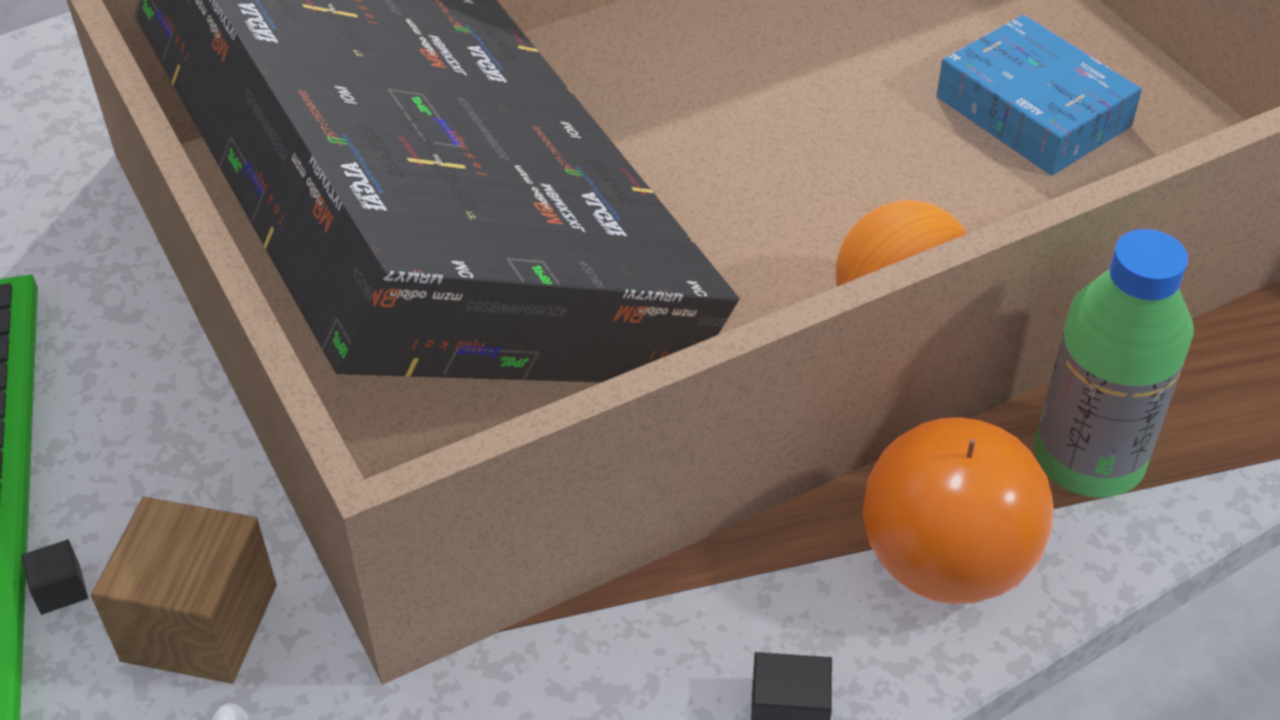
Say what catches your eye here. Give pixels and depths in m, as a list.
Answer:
- bottle (1116, 369): 0.725 m
- box (1038, 94): 0.942 m

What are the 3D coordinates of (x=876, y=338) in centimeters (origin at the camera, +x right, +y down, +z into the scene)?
(10.4, -0.9, 73.3)

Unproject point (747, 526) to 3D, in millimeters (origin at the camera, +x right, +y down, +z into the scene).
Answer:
(50, 78, 779)

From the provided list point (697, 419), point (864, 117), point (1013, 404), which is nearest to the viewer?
point (697, 419)

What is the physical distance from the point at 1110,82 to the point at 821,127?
0.165 m

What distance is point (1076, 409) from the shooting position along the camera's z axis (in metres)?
0.755

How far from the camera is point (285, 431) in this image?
70.3cm

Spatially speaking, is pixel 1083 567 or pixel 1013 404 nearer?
pixel 1083 567

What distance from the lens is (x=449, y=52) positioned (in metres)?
0.882

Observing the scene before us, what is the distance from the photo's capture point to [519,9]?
1.018 m

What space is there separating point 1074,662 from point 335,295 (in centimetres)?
36.5

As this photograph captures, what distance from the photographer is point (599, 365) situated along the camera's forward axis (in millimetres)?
788

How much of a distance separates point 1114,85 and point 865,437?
11.79 inches

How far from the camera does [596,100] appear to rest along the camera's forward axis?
986 mm

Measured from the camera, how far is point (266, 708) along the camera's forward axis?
71.7 cm

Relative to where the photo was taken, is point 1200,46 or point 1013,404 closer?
point 1013,404

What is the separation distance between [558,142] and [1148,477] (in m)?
0.335

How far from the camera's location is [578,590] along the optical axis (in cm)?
75.1
